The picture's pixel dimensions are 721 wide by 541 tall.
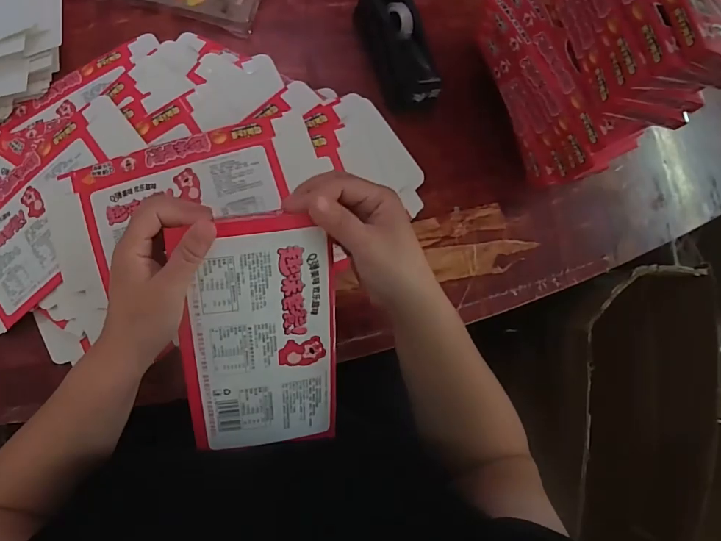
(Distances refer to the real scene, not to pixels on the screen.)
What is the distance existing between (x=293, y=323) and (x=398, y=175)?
0.225 metres

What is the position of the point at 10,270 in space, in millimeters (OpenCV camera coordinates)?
(-361, 4, 368)

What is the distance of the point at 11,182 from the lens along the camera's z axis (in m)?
0.373

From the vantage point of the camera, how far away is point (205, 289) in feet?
1.018

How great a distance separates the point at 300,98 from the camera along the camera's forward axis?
465 millimetres

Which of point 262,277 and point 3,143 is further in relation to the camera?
point 3,143

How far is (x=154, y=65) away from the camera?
0.427 m

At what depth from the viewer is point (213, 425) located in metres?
0.344

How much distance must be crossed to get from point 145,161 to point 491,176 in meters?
0.408

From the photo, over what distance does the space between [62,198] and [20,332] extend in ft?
0.516

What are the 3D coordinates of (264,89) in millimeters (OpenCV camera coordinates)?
(-96, -195, 452)

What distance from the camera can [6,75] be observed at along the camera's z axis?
1.172 ft

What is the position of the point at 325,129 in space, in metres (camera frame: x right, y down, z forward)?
(-0.032, -0.150, 0.466)

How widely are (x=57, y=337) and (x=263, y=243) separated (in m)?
0.263

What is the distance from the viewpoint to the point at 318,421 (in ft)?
1.239

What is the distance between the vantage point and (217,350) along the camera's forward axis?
0.325 meters

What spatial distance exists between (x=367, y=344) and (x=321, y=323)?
141 millimetres

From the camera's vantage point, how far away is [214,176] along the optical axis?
0.419 metres

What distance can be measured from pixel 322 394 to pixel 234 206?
198 mm
